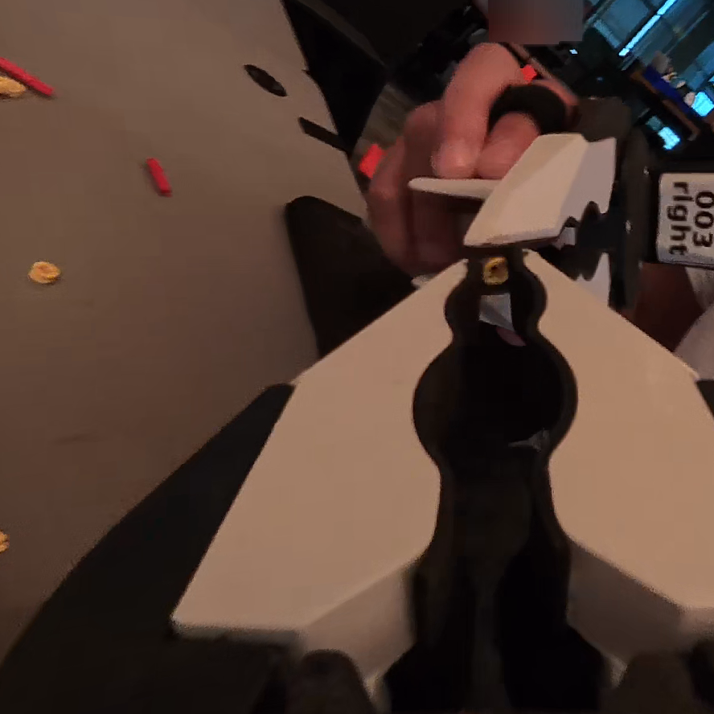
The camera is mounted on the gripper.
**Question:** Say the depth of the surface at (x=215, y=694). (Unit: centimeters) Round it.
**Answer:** 6 centimeters.

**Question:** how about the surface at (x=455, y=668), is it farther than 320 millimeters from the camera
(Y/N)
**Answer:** N.

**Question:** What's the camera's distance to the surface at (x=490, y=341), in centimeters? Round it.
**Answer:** 39 centimeters.

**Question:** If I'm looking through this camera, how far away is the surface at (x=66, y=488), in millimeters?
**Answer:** 214 millimeters.

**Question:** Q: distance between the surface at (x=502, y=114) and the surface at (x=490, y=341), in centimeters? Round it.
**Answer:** 20 centimeters.

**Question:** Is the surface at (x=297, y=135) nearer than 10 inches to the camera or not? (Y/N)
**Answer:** N.

